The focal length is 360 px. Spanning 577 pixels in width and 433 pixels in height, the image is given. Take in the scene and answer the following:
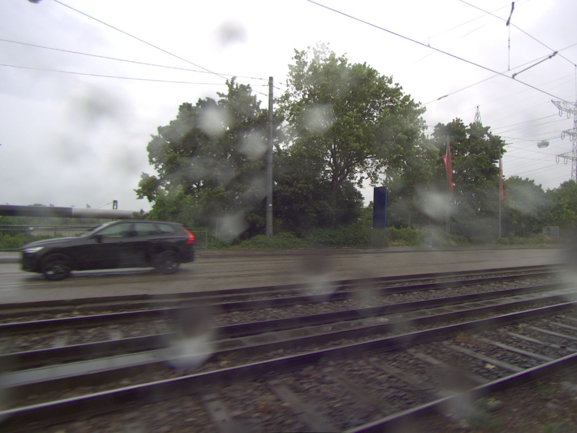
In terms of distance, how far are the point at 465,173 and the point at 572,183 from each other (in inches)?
1478

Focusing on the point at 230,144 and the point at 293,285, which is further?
the point at 230,144

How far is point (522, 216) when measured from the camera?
38.0 metres

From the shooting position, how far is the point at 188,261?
1169cm

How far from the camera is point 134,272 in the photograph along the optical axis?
11.2 metres

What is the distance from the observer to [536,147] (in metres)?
23.8

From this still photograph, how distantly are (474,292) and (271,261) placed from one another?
8190 mm

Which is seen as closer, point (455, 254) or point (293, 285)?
point (293, 285)

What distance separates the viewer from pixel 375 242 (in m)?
27.1

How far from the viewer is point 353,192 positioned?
92.5ft

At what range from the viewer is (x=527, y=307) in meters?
7.13

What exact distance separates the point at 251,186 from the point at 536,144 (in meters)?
19.7

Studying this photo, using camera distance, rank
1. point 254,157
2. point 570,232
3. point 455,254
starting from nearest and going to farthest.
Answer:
point 455,254 < point 254,157 < point 570,232

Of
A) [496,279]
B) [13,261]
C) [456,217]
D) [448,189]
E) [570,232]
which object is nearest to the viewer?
[496,279]

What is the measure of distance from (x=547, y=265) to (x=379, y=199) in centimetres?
1601

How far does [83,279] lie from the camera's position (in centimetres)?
997

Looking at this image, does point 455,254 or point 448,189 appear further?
point 448,189

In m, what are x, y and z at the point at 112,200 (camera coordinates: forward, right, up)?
(39.05, -18.74, 1.60)

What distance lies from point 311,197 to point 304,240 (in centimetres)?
394

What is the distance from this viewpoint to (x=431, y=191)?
39.5 meters

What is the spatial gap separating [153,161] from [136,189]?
295 centimetres

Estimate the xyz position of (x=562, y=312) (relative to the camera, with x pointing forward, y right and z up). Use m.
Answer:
(6.84, 5.51, -1.86)

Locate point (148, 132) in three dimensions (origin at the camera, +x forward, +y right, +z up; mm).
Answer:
(24934, -9544, 5509)
